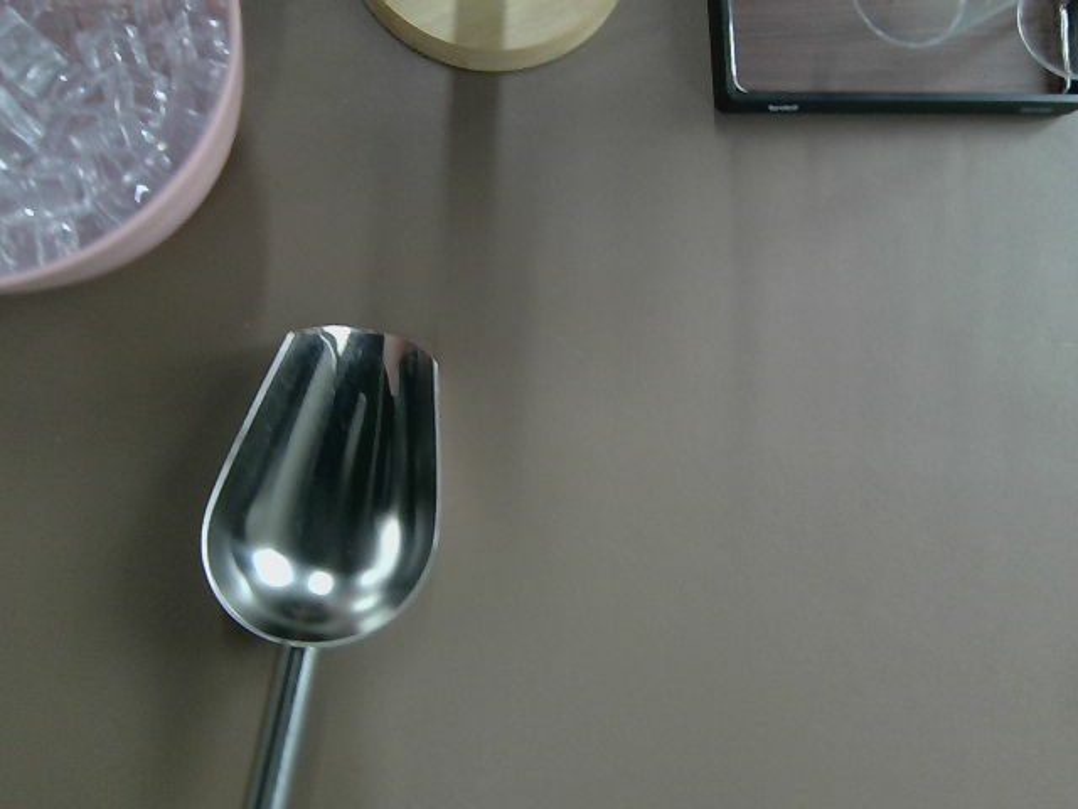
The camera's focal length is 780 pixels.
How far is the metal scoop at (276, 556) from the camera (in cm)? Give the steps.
Physical span ≈ 9.5 cm
Endpoints: (202, 532), (408, 601)
Span in the image = √((408 − 202)² + (601 − 532)²) = 217 px
Depth = focal length × physical span / span in the image = 780 × 9.5 / 217 = 34.1 cm
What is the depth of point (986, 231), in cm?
43.0
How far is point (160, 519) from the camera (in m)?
0.356
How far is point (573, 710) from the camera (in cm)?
37.5
